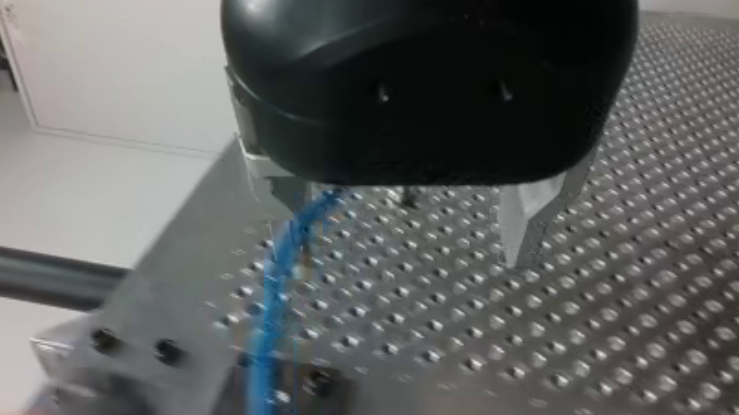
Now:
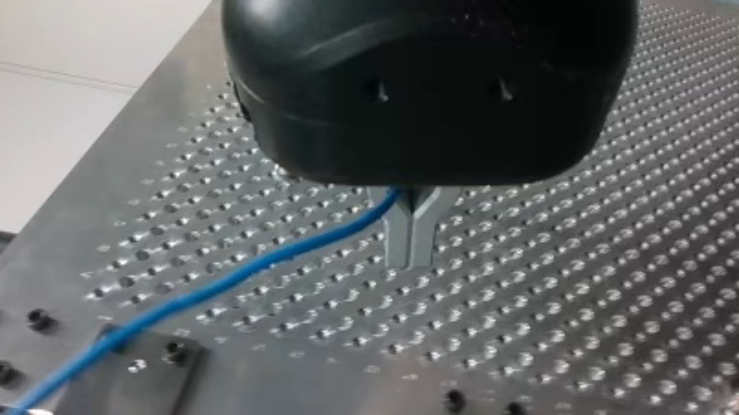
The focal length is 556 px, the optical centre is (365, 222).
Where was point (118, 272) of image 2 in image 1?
[243, 301]
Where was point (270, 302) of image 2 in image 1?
[407, 328]
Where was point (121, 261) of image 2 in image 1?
[245, 290]
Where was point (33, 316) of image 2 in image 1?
[162, 347]
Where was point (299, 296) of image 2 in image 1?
[437, 322]
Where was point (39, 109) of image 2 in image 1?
[99, 178]
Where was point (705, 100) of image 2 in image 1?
out of view
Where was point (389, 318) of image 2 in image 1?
[542, 344]
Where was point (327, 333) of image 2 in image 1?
[476, 361]
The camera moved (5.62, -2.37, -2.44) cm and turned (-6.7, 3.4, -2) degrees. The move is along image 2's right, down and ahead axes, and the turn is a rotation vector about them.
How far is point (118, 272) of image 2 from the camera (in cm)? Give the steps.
Same point in image 1: (243, 301)
Lens distortion: small
With the camera's turn undone = (243, 301) rotated by (6.7, -3.4, 2) degrees = (208, 231)
Parallax in x = 208 - 118 = 90 px
Pixels from centre = 208 - 365 = -157 px
Depth = (focal length × move right - pixels from centre × move ahead) / parallax = (556 × 5.62 - (-157) × (-2.44)) / 90 = (3124.72 - 383.08) / 90 = 2741.64 / 90 = 30.5 cm
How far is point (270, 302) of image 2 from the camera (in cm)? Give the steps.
Same point in image 1: (407, 328)
Lens distortion: small
With the camera's turn undone = (407, 328) rotated by (6.7, -3.4, 2) degrees = (371, 262)
Parallax in x = 371 - 270 = 101 px
Pixels from centre = 371 - 365 = 6 px
Depth = (focal length × move right - pixels from centre × move ahead) / parallax = (556 × 5.62 - 6 × (-2.44)) / 101 = (3124.72 - (-14.64)) / 101 = 3139.36 / 101 = 31.1 cm
